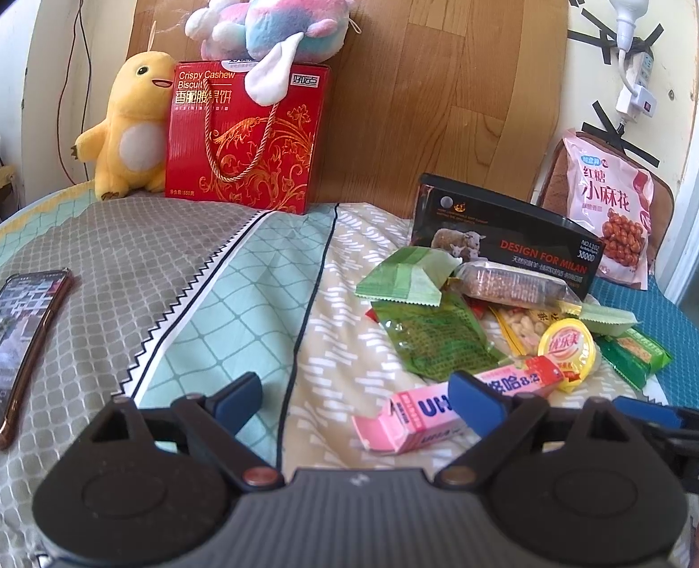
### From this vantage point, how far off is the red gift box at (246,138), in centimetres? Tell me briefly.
36.9 cm from the camera.

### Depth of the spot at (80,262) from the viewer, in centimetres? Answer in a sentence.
Its depth is about 21.5 cm.

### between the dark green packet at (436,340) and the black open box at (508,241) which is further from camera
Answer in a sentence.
The black open box is the farther one.

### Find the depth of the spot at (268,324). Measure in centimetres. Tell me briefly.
Close to 18.9 cm.

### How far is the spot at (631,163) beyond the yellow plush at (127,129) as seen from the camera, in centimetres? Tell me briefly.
Looks like 7.7 cm.

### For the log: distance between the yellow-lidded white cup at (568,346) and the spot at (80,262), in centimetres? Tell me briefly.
About 38.2 cm, straight-line.

